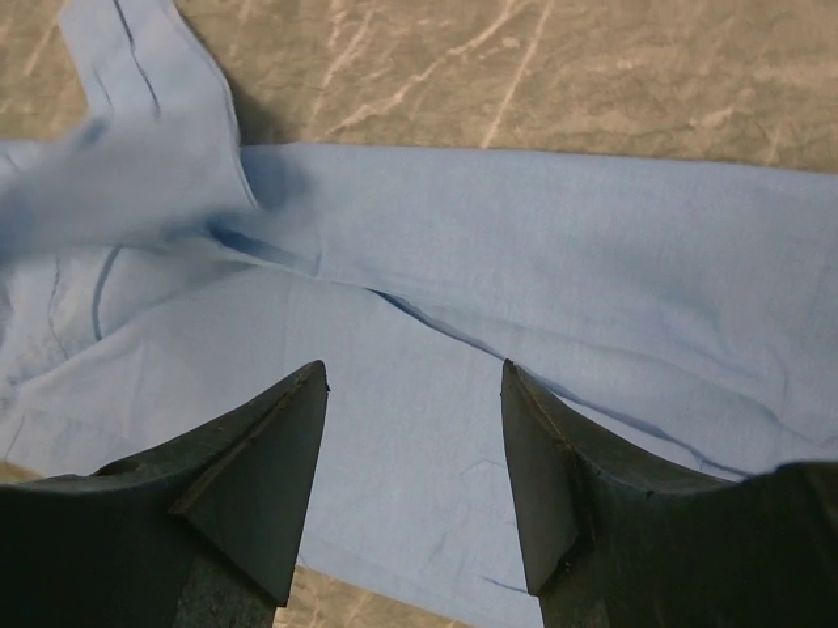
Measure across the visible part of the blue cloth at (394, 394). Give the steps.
Real span ≈ 26.9 cm
Opposite edges: (345, 578), (459, 151)
Span in pixels = √((459 − 345)² + (578 − 151)²) = 442 px
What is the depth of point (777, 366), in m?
0.228
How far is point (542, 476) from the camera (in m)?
0.091
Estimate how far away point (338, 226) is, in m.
0.303
